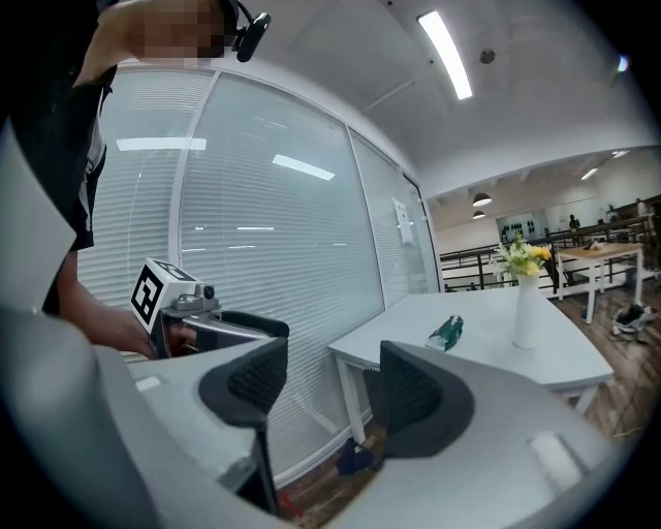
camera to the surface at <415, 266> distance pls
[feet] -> Approximately 5.7 ft.
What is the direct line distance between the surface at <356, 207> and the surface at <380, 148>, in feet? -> approx 4.3 ft
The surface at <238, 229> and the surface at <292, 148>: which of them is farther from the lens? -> Looks like the surface at <292, 148>.
